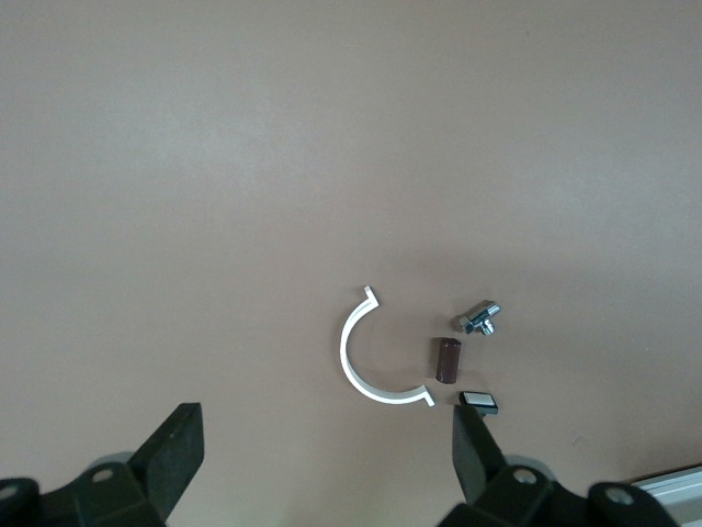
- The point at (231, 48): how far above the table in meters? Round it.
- 0.00 metres
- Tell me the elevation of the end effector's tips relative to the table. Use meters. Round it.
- 0.45 metres
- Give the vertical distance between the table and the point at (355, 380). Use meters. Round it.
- 0.02 metres
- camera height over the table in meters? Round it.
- 0.60 metres
